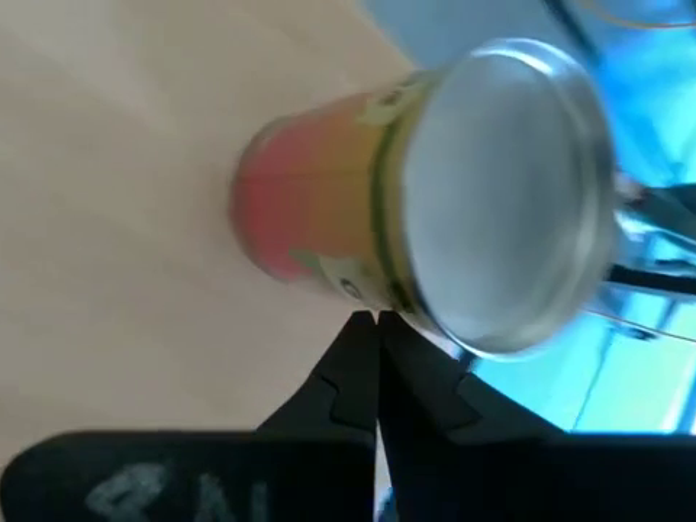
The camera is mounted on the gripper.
Q1. the point at (673, 116) vs the point at (225, 238), which is further away
A1. The point at (673, 116)

Q2. Can you measure the point at (29, 50) to the point at (161, 373)?
A2. 4.4 inches

Q3. need distance the point at (680, 63) to the point at (673, 116)
A3. 9.1 inches

Q4. Give me the range from the camera to the point at (161, 373).
A4. 6.5 inches

Q5. In this picture, how far from the camera is the point at (29, 50)?
A5. 5.3 inches

